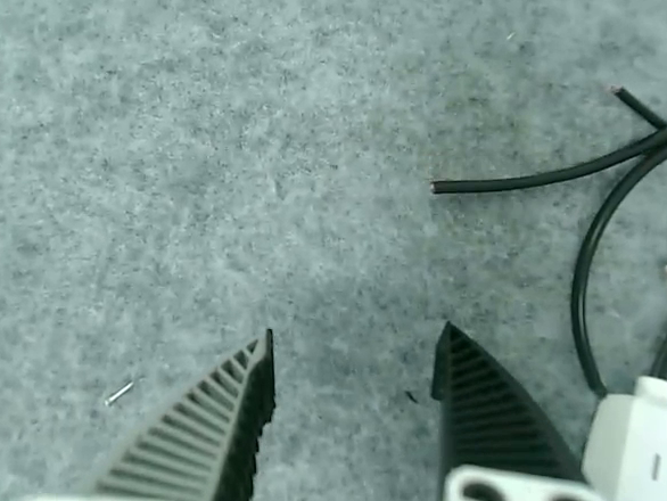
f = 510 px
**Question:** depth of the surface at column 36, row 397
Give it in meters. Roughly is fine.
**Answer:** 0.15 meters

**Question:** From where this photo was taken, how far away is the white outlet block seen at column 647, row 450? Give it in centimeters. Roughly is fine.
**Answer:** 14 centimeters

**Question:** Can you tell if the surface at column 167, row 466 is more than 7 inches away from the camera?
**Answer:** no

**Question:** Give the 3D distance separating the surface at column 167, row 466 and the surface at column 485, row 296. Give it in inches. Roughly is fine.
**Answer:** 5 inches

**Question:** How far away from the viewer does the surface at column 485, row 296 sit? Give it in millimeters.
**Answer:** 166 millimeters

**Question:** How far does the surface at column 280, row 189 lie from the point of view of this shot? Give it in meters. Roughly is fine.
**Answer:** 0.17 meters

